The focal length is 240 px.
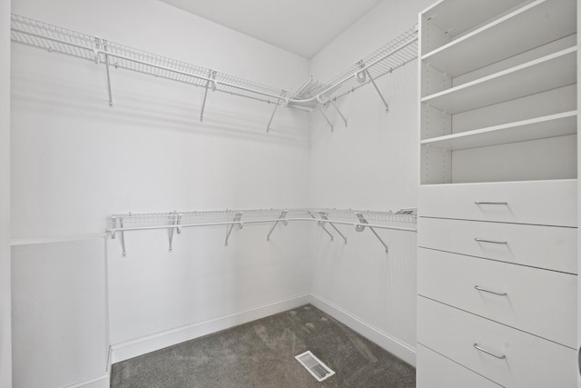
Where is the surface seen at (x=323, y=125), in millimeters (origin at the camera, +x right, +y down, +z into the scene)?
(360, -740, 2600)

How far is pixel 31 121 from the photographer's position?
154 centimetres

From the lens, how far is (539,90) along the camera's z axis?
3.84 feet

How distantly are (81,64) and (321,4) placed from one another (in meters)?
1.88

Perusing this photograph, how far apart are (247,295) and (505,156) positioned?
7.41 ft

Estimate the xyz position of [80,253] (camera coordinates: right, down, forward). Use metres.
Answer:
(-1.24, 0.35, 1.41)

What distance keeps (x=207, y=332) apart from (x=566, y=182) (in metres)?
2.50

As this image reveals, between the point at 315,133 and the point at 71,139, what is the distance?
6.91ft

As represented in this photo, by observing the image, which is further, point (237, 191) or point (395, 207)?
point (237, 191)

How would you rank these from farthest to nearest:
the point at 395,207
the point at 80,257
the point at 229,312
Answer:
the point at 229,312
the point at 395,207
the point at 80,257

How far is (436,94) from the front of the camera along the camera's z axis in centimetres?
125

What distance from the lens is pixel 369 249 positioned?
210cm

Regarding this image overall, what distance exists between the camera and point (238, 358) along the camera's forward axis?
183 cm

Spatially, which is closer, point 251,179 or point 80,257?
point 80,257

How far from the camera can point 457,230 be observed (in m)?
1.15

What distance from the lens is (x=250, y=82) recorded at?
234 centimetres

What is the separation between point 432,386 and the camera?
3.99 feet

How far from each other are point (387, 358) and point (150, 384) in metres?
1.68

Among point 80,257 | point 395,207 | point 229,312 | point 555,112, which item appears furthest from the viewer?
point 229,312

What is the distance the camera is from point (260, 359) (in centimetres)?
182

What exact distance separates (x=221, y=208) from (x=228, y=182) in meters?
0.26

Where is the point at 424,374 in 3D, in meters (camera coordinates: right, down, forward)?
(0.70, 0.95, 1.25)
